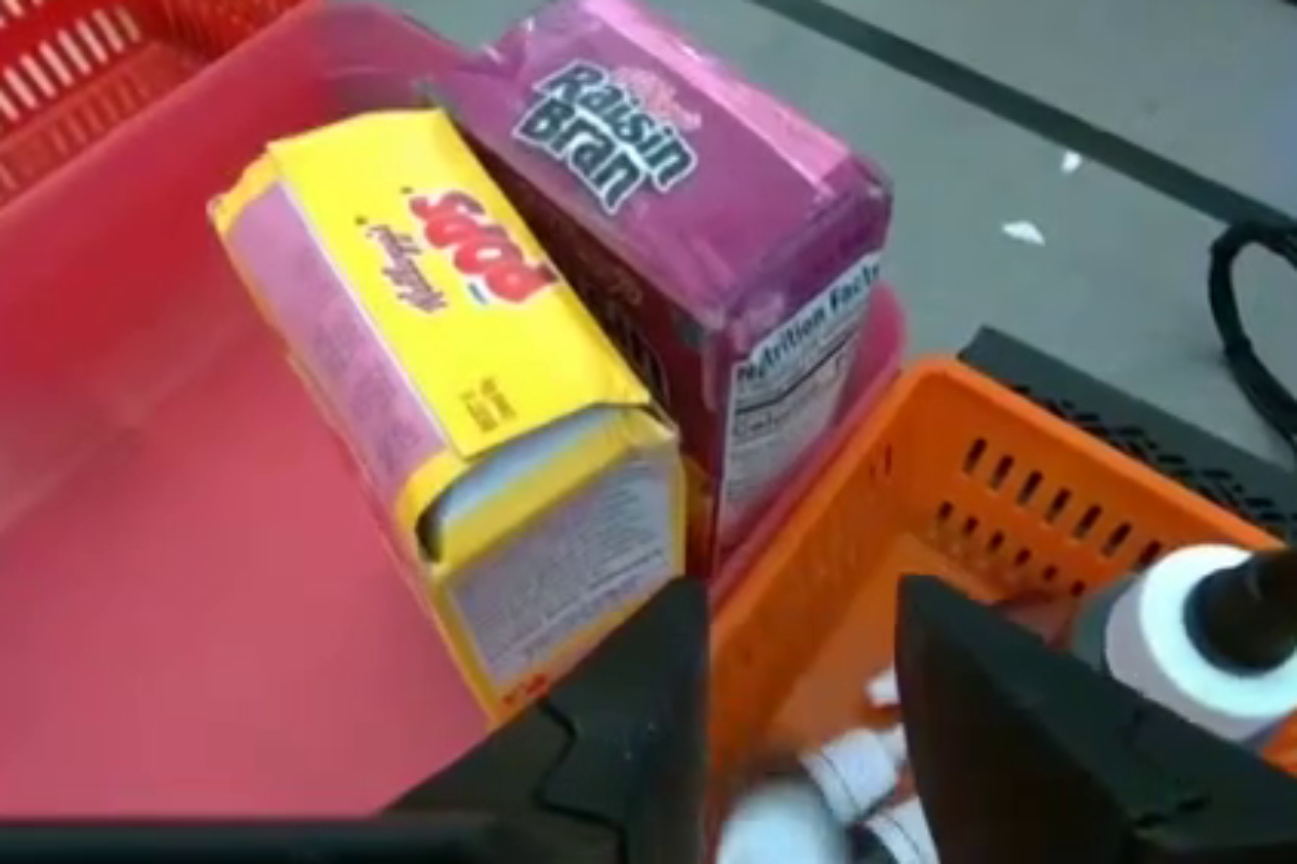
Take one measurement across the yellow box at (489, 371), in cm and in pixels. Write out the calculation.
True span ≈ 3.6 cm
Opposite edges: (351, 450), (592, 314)
Apparent span = √((592 − 351)² + (450 − 314)²) = 277 px
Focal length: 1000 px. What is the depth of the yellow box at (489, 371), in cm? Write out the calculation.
Distance = focal length × true span ÷ apparent span = 1000 × 3.6 ÷ 277 = 13.0 cm
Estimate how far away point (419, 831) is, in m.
0.035
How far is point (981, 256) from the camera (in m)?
1.406
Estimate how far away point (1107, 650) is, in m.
0.154
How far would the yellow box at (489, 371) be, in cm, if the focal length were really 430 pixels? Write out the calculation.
Distance = focal length × true span ÷ apparent span = 430 × 3.6 ÷ 277 = 5.6 cm
